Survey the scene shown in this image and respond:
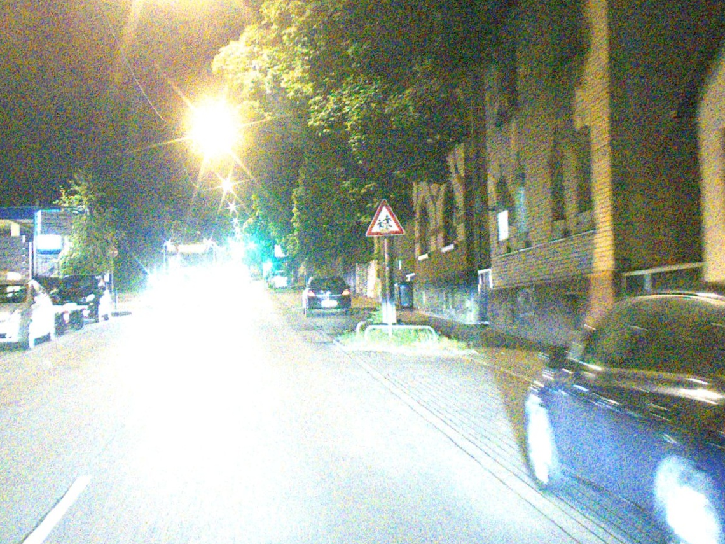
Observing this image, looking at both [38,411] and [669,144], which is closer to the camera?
[38,411]

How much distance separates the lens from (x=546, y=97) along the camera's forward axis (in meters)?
21.2

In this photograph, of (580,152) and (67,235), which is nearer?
(580,152)

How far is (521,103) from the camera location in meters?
23.1

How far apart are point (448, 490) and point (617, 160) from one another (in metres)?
11.0

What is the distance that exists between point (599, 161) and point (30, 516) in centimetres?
1351

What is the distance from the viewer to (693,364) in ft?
17.7

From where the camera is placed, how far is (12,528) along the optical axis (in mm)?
6339

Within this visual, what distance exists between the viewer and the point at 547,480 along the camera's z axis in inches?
303

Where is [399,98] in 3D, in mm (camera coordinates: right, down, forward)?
(677, -3122, 19502)

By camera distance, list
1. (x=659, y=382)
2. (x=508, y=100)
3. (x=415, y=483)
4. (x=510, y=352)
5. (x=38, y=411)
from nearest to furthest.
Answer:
(x=659, y=382)
(x=415, y=483)
(x=38, y=411)
(x=510, y=352)
(x=508, y=100)

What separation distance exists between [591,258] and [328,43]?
6.32 m

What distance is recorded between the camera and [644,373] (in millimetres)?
5859

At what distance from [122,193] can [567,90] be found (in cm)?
5125

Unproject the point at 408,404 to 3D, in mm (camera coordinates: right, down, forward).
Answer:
(547, 1523, 12424)

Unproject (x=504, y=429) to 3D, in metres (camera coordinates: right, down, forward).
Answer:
(1.42, 1.51, 10.44)

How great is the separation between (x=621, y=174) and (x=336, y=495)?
11.4m

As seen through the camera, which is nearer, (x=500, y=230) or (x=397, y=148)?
(x=397, y=148)

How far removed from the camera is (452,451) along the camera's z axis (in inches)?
367

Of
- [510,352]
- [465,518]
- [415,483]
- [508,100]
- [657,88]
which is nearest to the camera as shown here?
[465,518]

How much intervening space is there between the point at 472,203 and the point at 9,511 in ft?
76.7

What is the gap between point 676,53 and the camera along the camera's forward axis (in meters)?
17.6

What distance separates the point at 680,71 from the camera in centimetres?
1696
